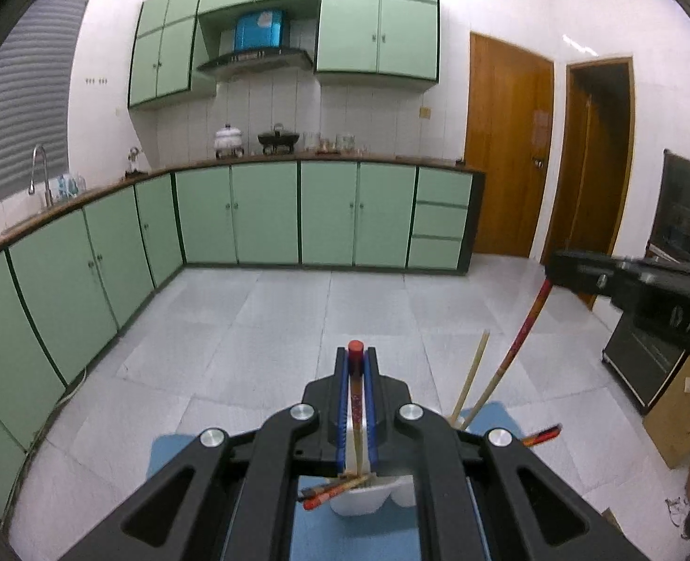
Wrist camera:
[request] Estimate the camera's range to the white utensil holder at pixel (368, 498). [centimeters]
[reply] 22.6 centimeters
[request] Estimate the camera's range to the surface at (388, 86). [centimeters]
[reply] 180.4 centimeters
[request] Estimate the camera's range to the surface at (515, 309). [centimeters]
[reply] 163.7 centimeters
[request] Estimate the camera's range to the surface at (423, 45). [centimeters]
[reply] 135.4 centimeters
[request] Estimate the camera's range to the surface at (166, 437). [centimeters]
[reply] 33.5 centimeters
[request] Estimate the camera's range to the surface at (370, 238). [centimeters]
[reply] 191.3 centimeters
